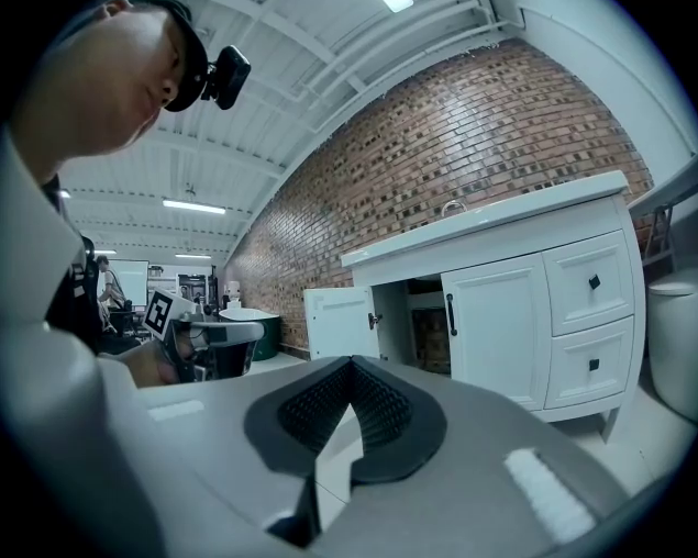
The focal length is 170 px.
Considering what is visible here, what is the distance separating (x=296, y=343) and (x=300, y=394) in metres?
2.08

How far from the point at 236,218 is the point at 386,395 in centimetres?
435.0

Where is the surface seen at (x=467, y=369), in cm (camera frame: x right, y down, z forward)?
(34.7, 26.9, 39.2)

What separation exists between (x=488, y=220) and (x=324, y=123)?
2026 millimetres

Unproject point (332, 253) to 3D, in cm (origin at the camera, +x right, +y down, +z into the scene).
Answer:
(-15.0, -23.4, 148.7)

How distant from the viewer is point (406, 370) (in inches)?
3.43

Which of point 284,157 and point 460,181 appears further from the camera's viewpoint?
point 284,157

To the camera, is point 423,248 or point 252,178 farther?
point 252,178

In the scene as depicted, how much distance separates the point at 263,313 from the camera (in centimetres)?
248.1

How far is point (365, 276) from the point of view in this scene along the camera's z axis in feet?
2.13

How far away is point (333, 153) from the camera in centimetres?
149.2

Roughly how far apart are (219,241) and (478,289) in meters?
5.45

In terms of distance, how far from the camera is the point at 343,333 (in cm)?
50.7

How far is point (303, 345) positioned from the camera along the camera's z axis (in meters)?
1.79

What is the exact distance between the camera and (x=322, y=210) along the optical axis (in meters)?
1.59

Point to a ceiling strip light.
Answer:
(196, 207)

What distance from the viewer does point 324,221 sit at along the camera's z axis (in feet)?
5.13

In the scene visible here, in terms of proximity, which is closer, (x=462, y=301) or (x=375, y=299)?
(x=462, y=301)
